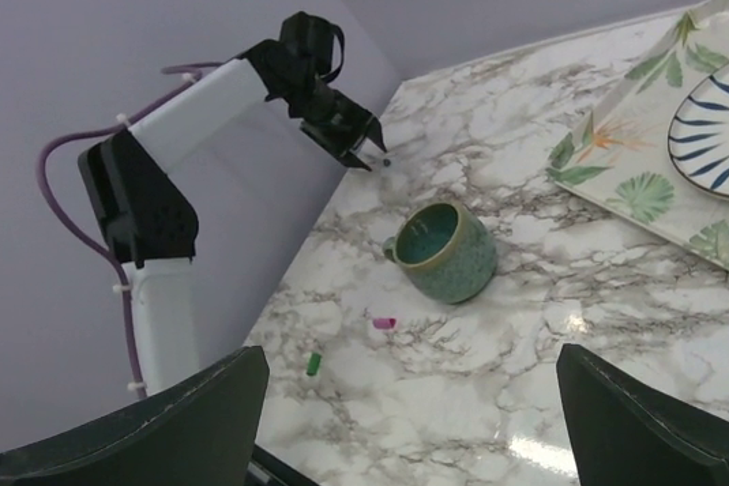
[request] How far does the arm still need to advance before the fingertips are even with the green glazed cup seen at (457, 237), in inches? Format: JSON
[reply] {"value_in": 12.6}
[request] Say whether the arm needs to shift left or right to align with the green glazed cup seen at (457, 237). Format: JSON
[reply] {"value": "right"}
